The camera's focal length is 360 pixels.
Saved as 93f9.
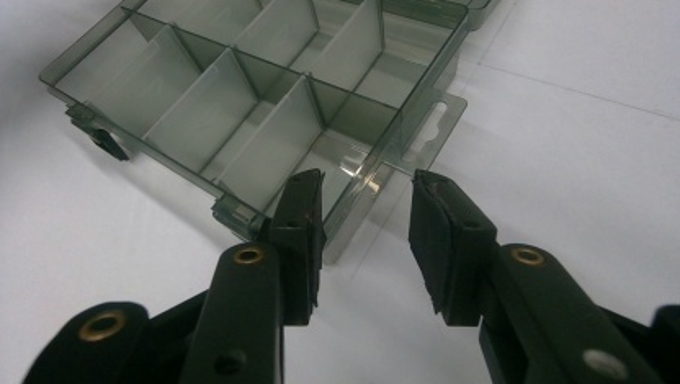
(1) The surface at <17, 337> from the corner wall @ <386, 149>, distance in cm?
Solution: approx. 19.9 centimeters
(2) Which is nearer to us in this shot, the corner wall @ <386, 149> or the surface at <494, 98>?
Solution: the corner wall @ <386, 149>
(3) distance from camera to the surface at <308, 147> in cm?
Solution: approx. 18.8 centimeters
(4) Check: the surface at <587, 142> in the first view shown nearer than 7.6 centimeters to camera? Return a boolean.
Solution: false
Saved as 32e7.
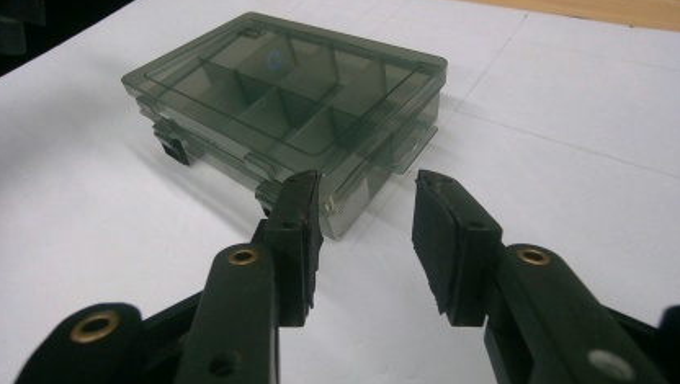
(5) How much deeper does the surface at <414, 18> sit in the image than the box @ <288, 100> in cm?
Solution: approx. 10.1 centimeters
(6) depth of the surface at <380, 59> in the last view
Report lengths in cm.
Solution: approx. 25.4 centimeters
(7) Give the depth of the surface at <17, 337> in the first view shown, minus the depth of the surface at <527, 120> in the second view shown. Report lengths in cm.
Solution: -7.7 centimeters
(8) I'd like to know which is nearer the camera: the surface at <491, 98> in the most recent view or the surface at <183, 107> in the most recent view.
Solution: the surface at <183, 107> in the most recent view
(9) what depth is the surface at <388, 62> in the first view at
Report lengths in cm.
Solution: approx. 20.7 centimeters
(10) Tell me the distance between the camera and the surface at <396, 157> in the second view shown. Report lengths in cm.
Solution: approx. 20.9 centimeters
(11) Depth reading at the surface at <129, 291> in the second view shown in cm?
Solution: approx. 21.9 centimeters
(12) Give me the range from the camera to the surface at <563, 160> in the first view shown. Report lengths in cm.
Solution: approx. 16.4 centimeters
